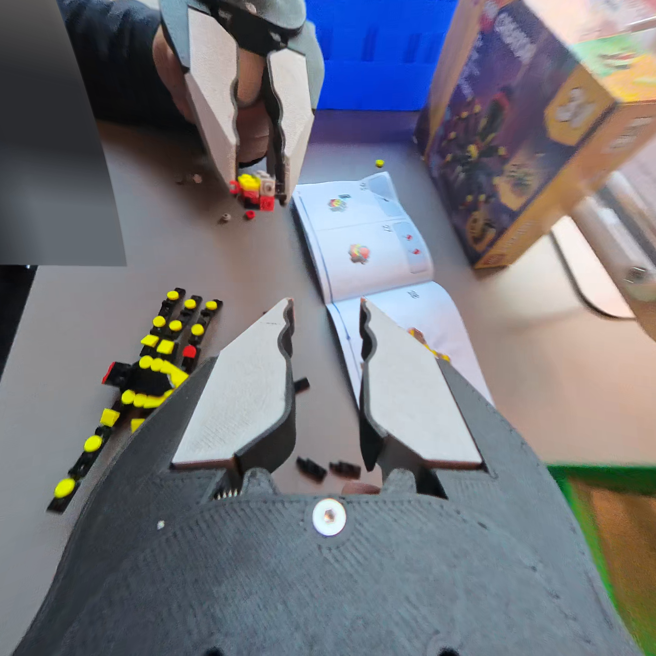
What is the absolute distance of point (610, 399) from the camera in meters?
0.222

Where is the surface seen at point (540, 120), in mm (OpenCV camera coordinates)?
(136, -133, 176)

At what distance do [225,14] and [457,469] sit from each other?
9.96 inches

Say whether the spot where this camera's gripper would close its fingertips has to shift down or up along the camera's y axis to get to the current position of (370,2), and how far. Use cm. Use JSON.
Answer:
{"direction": "up", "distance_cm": 28.7}

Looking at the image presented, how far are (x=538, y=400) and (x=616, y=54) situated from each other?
219mm

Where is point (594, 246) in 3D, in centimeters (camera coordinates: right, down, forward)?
(20.8, -6.3, 21.4)

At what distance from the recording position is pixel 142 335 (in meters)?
0.216

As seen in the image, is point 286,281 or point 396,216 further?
point 396,216

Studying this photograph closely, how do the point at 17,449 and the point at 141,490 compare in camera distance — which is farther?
the point at 17,449

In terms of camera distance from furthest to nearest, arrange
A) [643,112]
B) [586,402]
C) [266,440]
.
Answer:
[586,402], [643,112], [266,440]

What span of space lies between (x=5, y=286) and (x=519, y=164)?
1.393ft

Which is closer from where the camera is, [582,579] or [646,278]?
[582,579]

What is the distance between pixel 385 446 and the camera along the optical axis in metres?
0.069

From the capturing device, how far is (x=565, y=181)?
0.579 ft

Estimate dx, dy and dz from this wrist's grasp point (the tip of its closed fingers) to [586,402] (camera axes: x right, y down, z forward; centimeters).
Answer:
(20.7, 7.4, 6.7)

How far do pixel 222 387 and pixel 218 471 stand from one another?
0.026 metres

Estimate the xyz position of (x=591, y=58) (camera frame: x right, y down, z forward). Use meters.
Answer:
(0.143, -0.146, 0.149)

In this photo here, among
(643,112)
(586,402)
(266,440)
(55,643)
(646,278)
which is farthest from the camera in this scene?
(586,402)

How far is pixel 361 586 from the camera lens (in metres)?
0.042

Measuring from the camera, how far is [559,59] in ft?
0.526

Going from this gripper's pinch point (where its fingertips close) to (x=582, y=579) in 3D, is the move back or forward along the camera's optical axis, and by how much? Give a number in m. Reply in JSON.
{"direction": "back", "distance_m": 0.107}

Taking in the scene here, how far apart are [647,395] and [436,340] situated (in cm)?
18.1

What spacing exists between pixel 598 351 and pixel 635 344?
39 mm

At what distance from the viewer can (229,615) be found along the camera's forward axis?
3.9 centimetres

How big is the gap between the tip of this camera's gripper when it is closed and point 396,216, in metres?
0.161

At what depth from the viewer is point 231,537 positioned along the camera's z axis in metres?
0.047

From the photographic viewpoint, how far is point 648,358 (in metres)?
0.239
